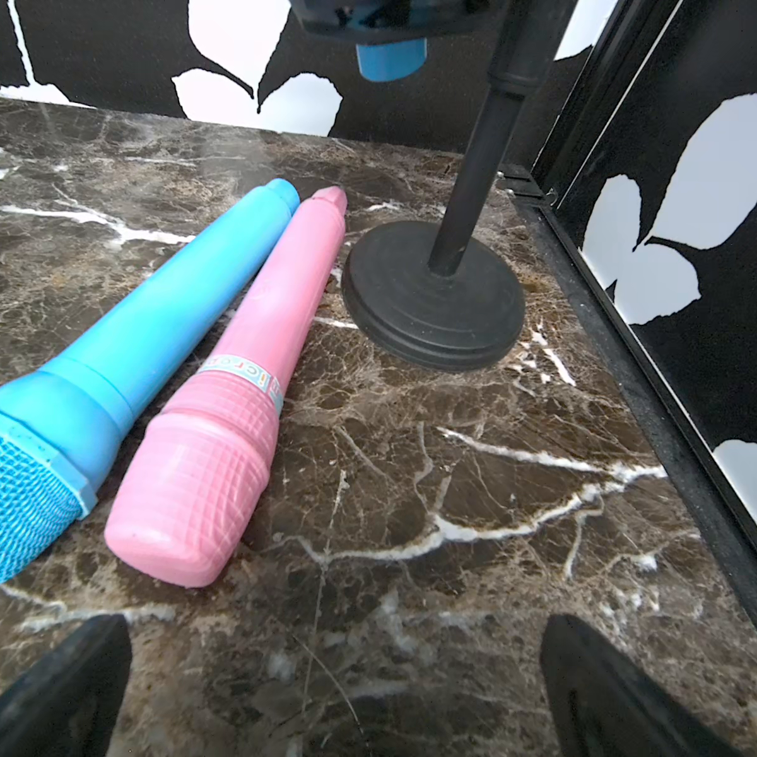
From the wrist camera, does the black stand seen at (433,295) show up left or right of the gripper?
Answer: right
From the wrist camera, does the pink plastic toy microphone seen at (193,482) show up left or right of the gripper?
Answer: left
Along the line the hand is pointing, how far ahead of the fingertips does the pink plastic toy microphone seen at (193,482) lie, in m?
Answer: about 0.041 m
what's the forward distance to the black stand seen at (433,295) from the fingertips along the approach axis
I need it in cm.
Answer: about 17.1 cm
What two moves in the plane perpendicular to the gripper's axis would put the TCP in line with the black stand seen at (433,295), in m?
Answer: 0.056 m right / 0.026 m up
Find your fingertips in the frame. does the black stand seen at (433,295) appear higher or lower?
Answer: higher
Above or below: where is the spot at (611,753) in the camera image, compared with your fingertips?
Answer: below
